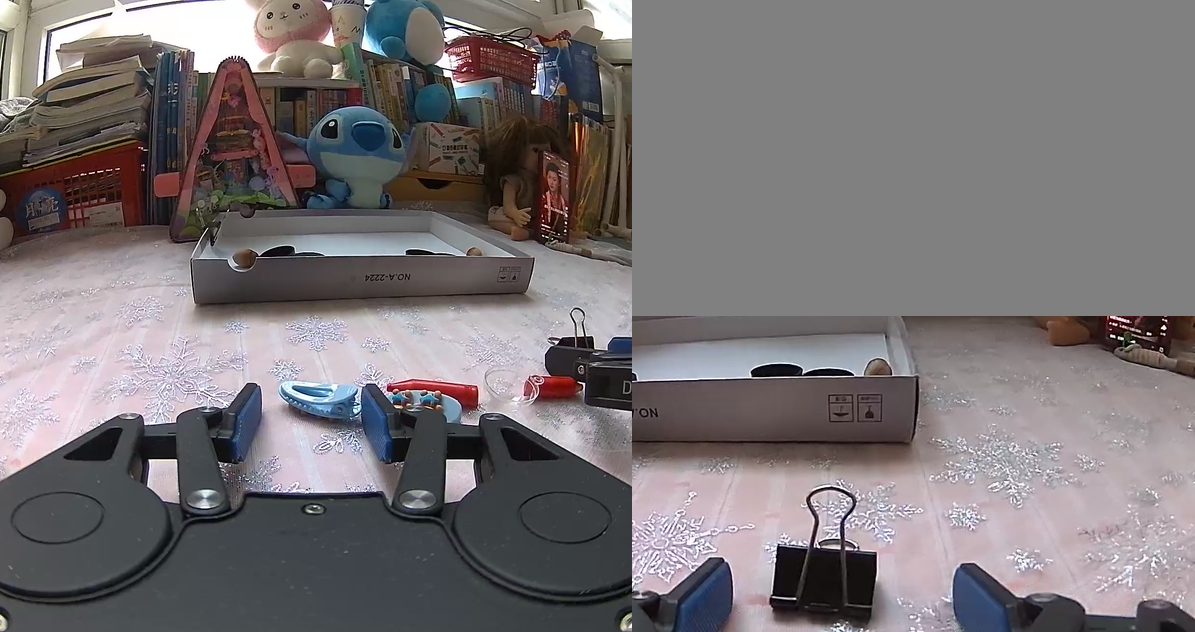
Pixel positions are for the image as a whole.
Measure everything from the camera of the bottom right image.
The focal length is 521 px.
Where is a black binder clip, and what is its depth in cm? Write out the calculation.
Position in the image: (824, 577)
Edges: (778, 544), (877, 557)
Size in the image = sqrt((877 - 778)**2 + (557 - 544)**2) = 100 px
True size ~ 3.3 cm
Depth = focal length * true size / size in the image = 521 * 3.3 / 100 = 17.2 cm
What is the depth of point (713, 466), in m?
0.246
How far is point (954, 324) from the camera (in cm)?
50.4
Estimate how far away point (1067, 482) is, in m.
0.229
